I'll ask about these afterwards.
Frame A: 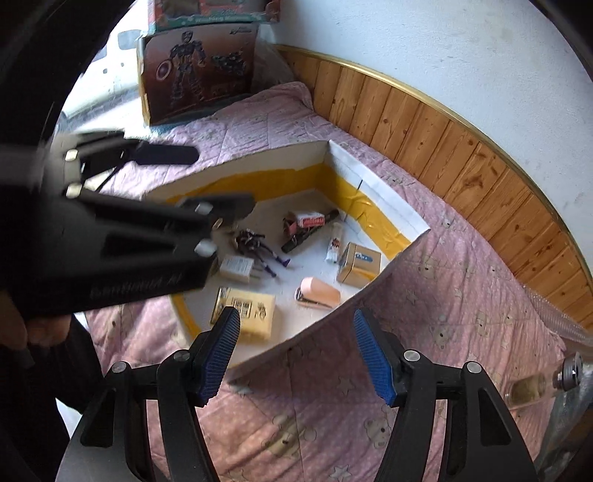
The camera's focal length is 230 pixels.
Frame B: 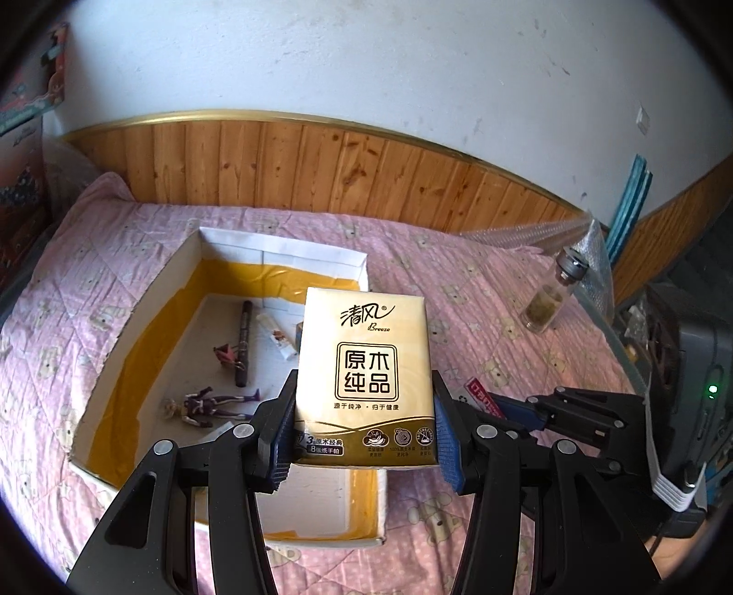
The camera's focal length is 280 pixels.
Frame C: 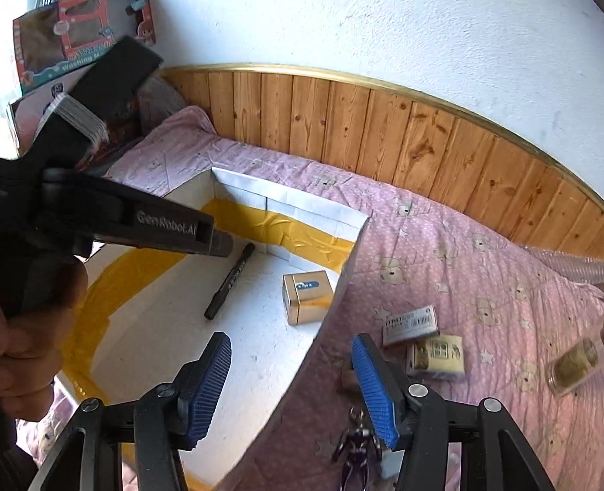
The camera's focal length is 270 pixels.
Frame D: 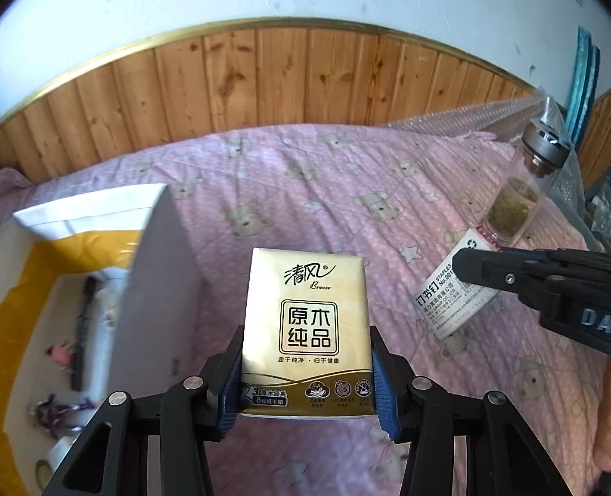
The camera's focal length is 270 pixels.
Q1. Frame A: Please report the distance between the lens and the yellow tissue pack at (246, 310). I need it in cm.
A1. 26.4

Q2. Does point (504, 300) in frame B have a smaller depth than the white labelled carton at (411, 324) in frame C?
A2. Nope

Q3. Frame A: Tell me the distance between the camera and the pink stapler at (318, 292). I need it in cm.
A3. 28.1

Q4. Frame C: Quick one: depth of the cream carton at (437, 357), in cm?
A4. 26.5

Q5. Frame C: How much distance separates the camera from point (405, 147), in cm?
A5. 52.6

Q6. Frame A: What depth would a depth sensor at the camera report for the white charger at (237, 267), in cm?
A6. 30.0

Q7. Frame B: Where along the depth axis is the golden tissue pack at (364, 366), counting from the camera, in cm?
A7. 10.3

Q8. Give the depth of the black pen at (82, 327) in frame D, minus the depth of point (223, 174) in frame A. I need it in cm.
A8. -8.9

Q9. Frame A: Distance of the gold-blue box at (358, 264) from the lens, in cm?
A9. 30.4

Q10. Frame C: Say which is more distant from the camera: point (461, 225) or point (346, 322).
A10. point (461, 225)

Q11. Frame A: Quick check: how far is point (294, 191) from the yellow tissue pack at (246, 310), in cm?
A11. 23.9

